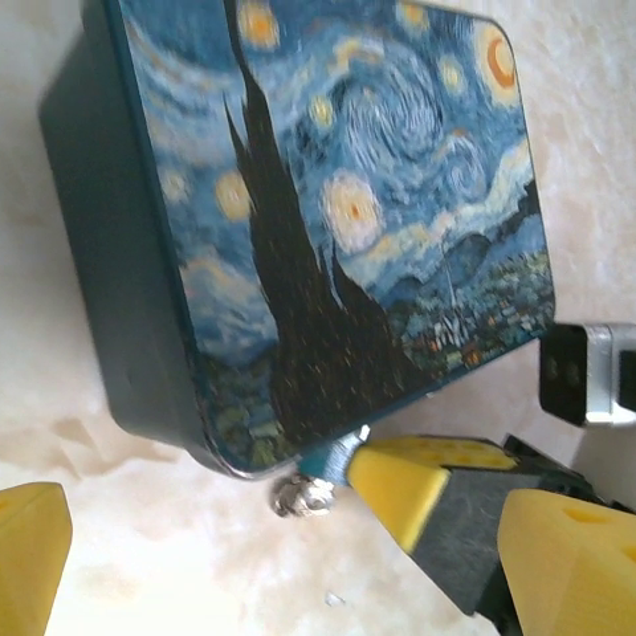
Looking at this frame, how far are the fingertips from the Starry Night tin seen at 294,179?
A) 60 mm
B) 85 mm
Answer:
B
